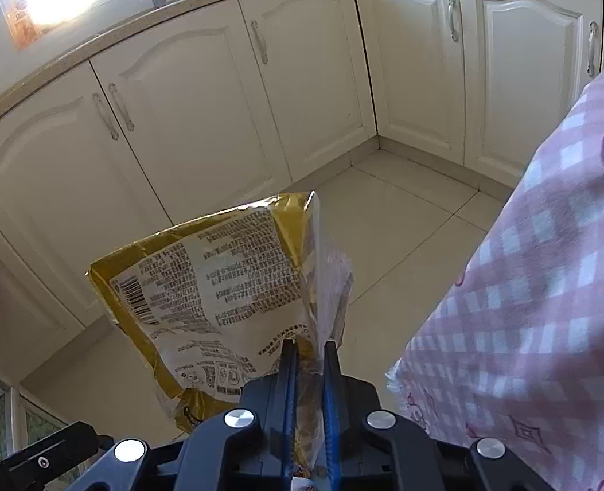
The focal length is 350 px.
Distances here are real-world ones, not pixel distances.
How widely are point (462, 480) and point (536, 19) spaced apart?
96.0 centimetres

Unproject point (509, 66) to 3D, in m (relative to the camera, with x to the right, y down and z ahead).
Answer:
(0.547, -0.486, 0.738)

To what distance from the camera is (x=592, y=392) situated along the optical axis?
0.283 feet

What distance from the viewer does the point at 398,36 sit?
97.4cm

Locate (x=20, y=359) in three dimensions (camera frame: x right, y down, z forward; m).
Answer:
(-0.912, 0.353, 0.832)

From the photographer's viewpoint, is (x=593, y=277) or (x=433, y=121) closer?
(x=593, y=277)

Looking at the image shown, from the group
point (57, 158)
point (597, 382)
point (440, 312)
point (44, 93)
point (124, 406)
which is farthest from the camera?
point (124, 406)

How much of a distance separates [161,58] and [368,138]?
0.855m

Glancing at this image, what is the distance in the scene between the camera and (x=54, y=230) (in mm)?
778

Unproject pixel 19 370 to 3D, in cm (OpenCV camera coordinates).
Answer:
(-93.8, 39.7, 84.0)

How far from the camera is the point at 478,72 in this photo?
830mm

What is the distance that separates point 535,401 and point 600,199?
92 mm

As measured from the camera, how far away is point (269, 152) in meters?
1.110

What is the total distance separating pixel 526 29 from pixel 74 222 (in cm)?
127.1

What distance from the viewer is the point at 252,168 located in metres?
1.102

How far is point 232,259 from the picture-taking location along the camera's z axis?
0.111 metres

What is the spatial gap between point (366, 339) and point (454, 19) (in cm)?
90.6

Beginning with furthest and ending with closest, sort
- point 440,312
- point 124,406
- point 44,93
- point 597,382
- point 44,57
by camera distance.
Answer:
point 44,57 → point 124,406 → point 44,93 → point 440,312 → point 597,382

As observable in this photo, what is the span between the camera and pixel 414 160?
4.227 ft

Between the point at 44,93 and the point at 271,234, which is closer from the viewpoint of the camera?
the point at 271,234

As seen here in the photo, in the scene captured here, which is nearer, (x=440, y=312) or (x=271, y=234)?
(x=271, y=234)

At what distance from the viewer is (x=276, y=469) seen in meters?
0.064

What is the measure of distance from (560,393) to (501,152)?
3.378 feet
